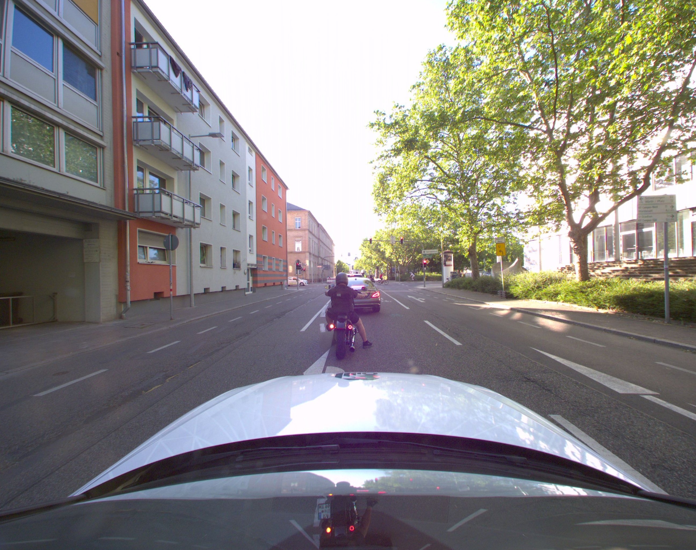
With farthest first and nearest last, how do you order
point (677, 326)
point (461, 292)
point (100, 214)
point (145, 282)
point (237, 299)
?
1. point (461, 292)
2. point (237, 299)
3. point (145, 282)
4. point (100, 214)
5. point (677, 326)

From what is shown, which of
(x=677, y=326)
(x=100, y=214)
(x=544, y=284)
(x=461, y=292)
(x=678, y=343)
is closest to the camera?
(x=678, y=343)

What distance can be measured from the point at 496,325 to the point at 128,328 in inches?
448

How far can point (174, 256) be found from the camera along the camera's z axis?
40.4 ft

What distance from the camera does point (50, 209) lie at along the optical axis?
745cm

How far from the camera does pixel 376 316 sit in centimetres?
943

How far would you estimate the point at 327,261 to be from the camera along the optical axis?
2989 inches

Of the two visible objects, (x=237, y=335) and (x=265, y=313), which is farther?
(x=265, y=313)

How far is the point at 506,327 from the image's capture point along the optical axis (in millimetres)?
7370

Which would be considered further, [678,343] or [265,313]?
[265,313]

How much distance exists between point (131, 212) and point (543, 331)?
14.3m

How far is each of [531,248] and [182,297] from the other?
36.9 metres

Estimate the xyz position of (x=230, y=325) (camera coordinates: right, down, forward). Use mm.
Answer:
(-4091, 1698, 8684)

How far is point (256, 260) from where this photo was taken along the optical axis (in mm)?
22204

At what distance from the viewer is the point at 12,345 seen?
6.10 m

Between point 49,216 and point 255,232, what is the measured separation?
14432 mm

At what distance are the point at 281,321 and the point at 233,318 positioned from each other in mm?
2283

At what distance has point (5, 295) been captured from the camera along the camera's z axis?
334 inches

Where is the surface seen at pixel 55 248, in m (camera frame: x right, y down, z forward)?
(-10.38, -0.88, 9.08)

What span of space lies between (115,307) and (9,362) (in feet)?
15.1

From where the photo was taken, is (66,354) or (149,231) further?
(149,231)

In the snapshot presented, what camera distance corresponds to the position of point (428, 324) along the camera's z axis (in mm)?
7885

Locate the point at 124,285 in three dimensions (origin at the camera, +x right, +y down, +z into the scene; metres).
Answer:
(-8.37, 0.42, 9.55)
